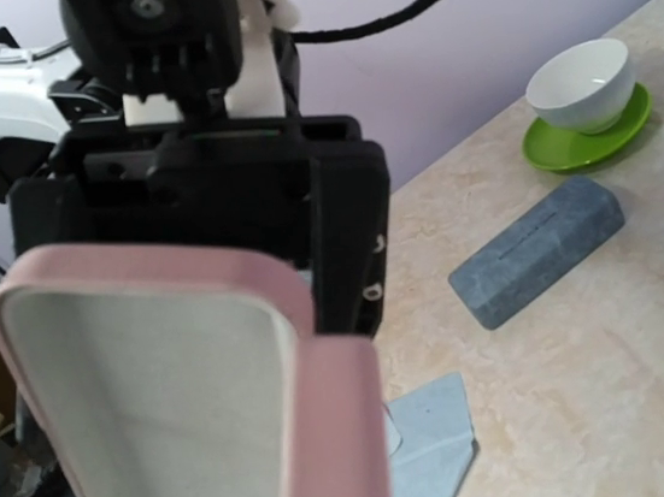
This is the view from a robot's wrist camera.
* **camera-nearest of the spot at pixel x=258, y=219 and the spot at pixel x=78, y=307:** spot at pixel x=78, y=307
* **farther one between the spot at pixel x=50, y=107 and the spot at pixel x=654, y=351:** spot at pixel x=654, y=351
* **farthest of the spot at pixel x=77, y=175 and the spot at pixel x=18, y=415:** spot at pixel x=77, y=175
